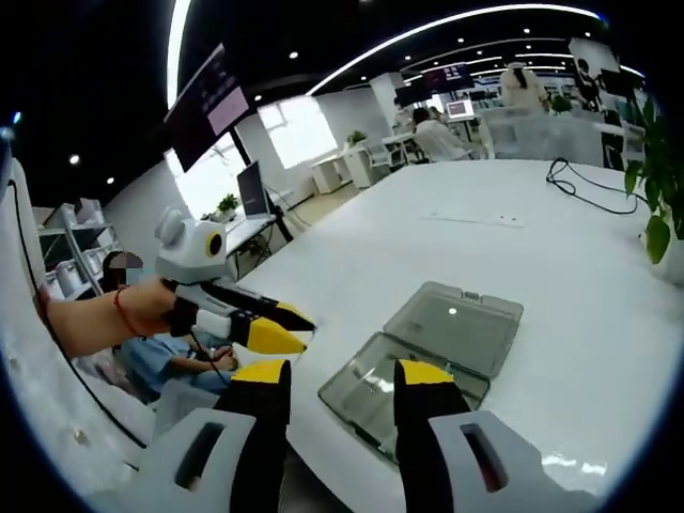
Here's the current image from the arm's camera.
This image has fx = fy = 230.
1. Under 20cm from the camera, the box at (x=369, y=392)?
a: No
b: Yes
a
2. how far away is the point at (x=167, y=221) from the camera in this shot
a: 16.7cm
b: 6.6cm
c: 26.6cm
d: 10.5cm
a
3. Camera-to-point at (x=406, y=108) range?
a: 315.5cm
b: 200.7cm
a
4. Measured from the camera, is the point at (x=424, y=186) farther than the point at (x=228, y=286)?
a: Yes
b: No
a
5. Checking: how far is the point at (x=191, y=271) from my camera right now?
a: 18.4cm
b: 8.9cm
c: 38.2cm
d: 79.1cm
a
